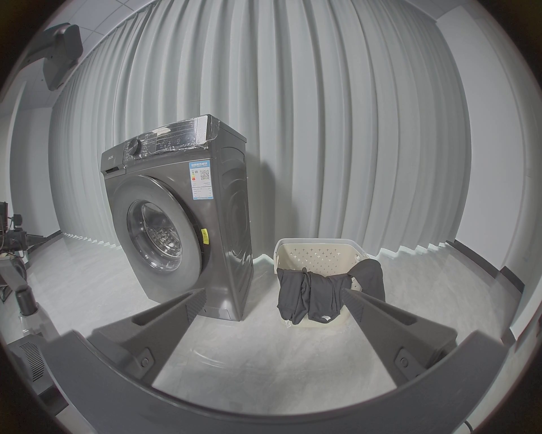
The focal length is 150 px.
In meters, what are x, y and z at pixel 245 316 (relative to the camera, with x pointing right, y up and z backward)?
(-0.128, -0.502, -0.646)

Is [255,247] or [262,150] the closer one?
[262,150]

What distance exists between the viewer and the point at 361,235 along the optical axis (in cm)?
98.5

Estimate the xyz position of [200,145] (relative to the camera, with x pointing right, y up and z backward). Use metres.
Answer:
(-0.186, 0.190, -0.342)

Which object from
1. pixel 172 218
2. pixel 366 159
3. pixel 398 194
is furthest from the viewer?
pixel 398 194

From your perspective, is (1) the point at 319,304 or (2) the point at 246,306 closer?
(1) the point at 319,304

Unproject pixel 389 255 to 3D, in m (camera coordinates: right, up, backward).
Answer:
(1.031, -0.338, -1.038)

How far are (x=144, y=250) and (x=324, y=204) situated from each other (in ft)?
3.51

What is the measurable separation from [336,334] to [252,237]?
0.76 metres

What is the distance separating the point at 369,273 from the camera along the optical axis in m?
0.42

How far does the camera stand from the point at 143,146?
355 millimetres

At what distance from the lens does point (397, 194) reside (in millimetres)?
927

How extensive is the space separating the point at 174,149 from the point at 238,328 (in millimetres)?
765

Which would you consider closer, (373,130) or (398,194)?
(373,130)

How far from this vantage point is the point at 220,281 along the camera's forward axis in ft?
1.67

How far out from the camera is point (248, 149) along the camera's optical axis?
84.1cm

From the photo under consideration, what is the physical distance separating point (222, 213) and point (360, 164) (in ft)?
3.00

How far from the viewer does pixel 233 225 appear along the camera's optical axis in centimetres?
55.0

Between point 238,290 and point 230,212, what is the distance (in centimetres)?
34.4

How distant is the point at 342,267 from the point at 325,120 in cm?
87.9

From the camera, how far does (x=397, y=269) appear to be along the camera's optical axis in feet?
2.86

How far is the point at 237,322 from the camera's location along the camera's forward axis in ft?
2.00

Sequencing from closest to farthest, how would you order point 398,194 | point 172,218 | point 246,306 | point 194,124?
point 194,124, point 172,218, point 246,306, point 398,194
